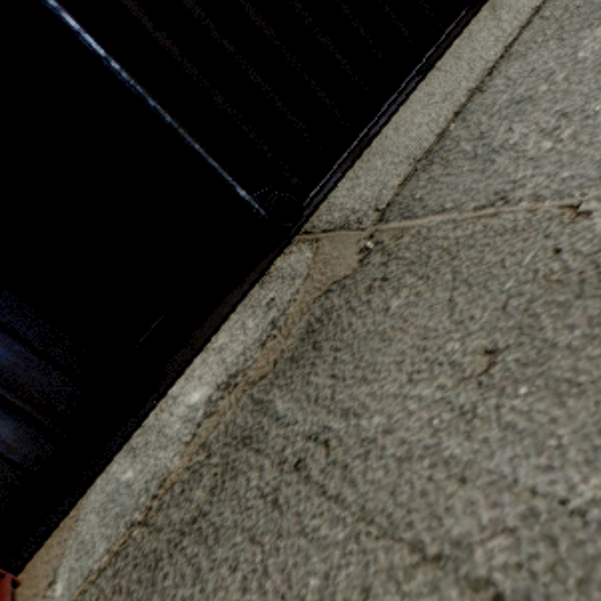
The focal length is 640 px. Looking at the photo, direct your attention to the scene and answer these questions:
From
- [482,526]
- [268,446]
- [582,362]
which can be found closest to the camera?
[482,526]

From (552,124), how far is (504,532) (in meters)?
3.07

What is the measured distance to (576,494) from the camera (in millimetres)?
2283

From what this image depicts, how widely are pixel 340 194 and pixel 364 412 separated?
11.6ft

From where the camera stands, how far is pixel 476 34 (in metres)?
7.22

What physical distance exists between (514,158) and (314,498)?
8.91 ft

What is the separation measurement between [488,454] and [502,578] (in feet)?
1.87

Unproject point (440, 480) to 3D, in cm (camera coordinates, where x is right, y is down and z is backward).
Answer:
(64, 80, -284)

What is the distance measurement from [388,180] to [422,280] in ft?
6.69

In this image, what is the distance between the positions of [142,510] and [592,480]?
11.6 feet

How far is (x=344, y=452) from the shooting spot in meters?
3.52

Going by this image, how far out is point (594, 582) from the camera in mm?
2021

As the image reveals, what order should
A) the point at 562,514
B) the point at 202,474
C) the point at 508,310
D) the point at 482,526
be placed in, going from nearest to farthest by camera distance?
the point at 562,514 → the point at 482,526 → the point at 508,310 → the point at 202,474

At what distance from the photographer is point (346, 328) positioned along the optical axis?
451 cm

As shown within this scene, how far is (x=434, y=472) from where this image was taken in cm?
290

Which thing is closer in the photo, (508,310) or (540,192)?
(508,310)

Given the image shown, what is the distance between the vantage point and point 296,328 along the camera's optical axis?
5.14 m

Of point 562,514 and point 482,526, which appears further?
point 482,526

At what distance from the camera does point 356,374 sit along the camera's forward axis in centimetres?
399

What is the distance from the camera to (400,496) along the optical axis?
2958 mm

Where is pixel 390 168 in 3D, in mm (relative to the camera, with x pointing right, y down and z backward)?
(902, -1291, -6158)

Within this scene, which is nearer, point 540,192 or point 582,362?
point 582,362

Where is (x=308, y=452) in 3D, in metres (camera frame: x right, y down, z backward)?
(0.07, 0.89, -3.78)
